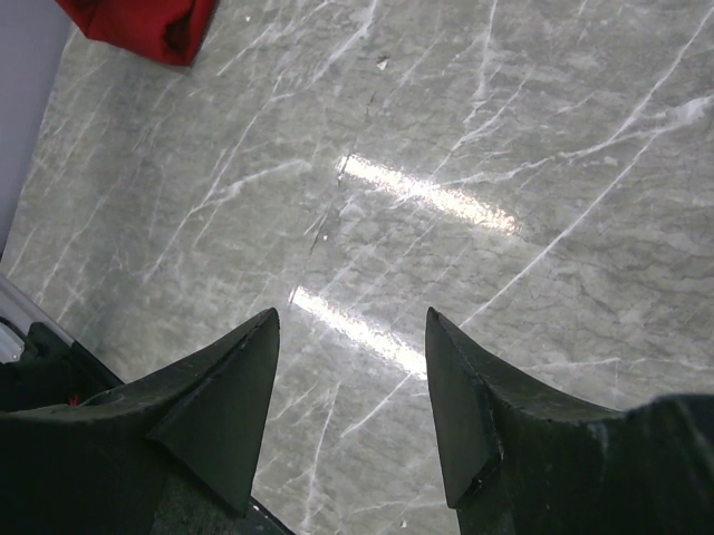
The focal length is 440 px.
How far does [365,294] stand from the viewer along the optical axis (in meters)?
0.374

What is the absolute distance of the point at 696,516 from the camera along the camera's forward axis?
0.103 feet

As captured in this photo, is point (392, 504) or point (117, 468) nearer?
point (117, 468)

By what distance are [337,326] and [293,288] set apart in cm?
5.7

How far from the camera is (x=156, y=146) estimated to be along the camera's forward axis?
0.506 meters

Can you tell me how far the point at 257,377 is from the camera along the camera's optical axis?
4.69 inches

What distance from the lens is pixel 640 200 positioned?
0.946 ft

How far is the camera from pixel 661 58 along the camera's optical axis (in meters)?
0.288

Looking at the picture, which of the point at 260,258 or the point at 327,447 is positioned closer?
the point at 327,447

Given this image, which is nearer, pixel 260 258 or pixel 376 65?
pixel 376 65

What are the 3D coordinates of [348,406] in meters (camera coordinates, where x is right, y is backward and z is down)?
(-0.015, -0.375, 0.121)

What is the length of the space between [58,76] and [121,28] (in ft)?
0.574

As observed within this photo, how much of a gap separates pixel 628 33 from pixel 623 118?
0.059 m

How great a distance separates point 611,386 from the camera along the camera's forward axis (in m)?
0.289

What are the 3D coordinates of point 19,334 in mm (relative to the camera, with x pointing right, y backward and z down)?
(-481, -602, 97)

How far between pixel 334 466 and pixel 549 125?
32.5 cm

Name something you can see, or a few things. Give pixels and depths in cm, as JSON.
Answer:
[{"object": "red shirt", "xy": [144, 26], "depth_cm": 48.4}]

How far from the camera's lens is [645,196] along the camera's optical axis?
287mm
